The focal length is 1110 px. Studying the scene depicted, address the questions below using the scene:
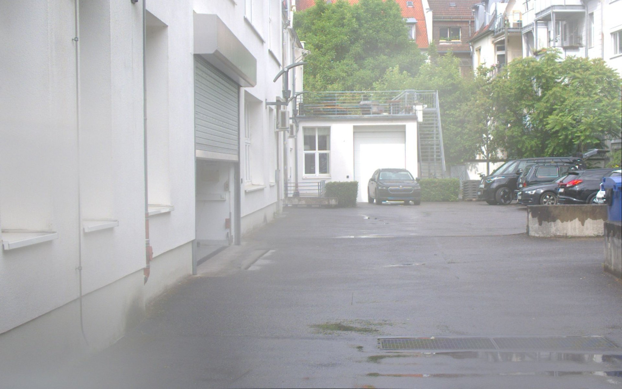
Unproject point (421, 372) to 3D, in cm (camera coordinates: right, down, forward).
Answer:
(89, 143, 874)

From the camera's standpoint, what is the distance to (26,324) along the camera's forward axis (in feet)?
23.7

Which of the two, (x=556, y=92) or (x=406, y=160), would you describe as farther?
(x=556, y=92)

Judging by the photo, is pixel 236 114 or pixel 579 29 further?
pixel 579 29

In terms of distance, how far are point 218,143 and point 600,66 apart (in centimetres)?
4398

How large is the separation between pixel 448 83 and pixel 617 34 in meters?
9.93

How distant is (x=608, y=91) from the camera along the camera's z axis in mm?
56298

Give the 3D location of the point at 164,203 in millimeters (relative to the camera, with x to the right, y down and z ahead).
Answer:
(-1811, 157, 13948)

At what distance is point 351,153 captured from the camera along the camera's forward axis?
51.7 meters

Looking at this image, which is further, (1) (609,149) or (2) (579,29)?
(2) (579,29)

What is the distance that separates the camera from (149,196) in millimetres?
11468

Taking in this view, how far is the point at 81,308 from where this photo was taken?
343 inches

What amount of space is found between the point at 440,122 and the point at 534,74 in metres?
7.07

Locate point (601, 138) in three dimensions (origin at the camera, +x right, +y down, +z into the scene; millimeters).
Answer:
(14309, -2537, 54343)

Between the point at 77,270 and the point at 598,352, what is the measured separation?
458cm

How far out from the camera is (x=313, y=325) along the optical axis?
1133 cm

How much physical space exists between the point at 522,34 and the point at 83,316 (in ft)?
242

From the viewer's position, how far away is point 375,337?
10.6 m

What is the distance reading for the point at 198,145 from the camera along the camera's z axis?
15.7m

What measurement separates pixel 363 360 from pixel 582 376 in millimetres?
1818

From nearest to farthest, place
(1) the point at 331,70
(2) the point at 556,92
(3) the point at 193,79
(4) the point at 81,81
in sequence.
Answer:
(4) the point at 81,81 → (3) the point at 193,79 → (2) the point at 556,92 → (1) the point at 331,70

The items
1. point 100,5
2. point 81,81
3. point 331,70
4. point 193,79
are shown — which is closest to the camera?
point 81,81

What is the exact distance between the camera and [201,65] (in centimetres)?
1587
